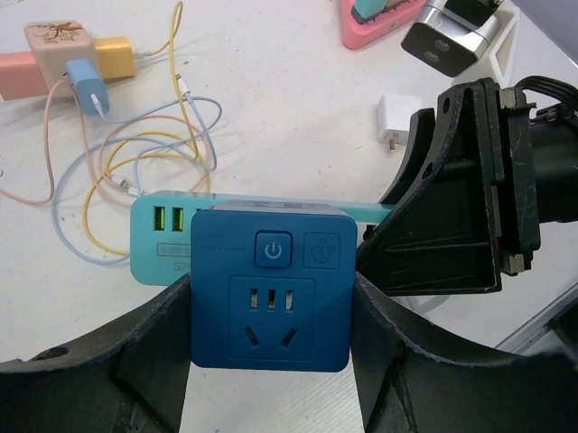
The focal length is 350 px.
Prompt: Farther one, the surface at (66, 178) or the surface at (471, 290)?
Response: The surface at (66, 178) lies farther out.

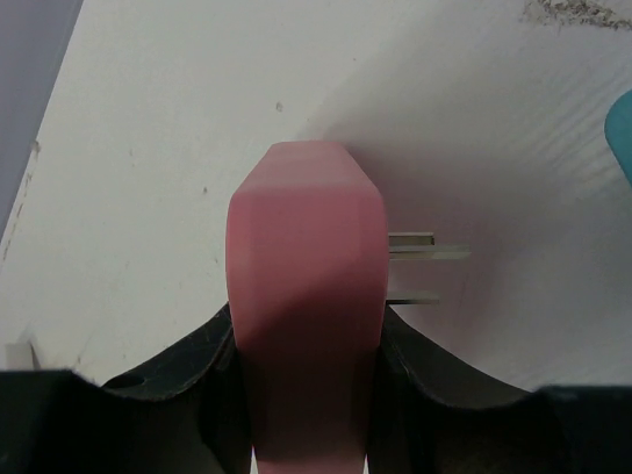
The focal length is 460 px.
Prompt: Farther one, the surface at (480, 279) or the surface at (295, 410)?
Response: The surface at (480, 279) lies farther out.

